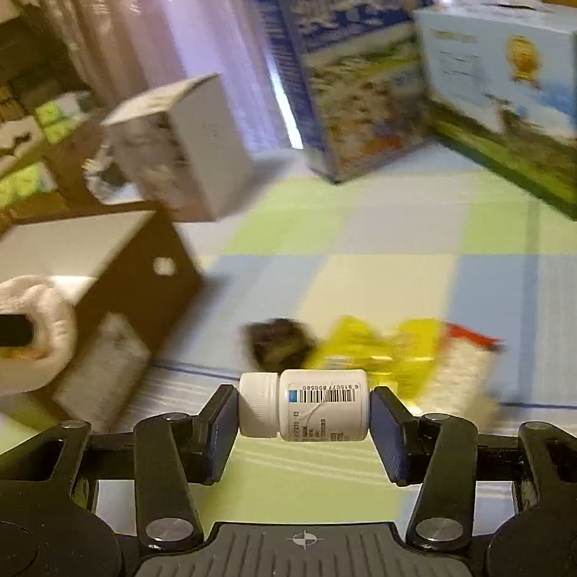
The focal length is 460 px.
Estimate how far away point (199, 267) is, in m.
0.56
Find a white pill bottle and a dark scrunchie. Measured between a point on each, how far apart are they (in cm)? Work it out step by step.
White pill bottle: at (305, 404), depth ≈ 12.7 cm
Dark scrunchie: at (278, 344), depth ≈ 37.9 cm
Offset in the image plane ≈ 2.6 cm
Depth offset = 37.9 - 12.7 = 25.2 cm
Distance = √(offset in the image plane² + depth offset²) = √(2.6² + 25.2²) = 25.3 cm
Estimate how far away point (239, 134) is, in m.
0.67
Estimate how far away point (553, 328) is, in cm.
34.2
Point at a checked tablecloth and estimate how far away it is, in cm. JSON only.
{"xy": [398, 254], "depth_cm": 47.3}
